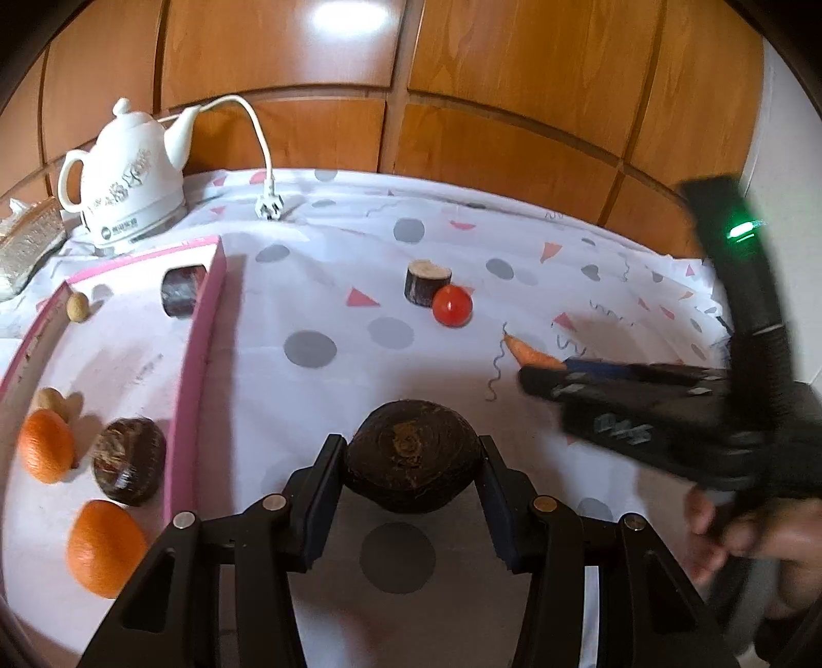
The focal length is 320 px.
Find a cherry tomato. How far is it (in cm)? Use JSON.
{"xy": [452, 304], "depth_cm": 20.7}
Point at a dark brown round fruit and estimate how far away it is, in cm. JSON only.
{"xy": [412, 455], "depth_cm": 10.2}
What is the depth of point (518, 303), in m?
0.26
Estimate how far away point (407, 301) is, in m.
0.23
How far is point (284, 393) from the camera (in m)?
0.15
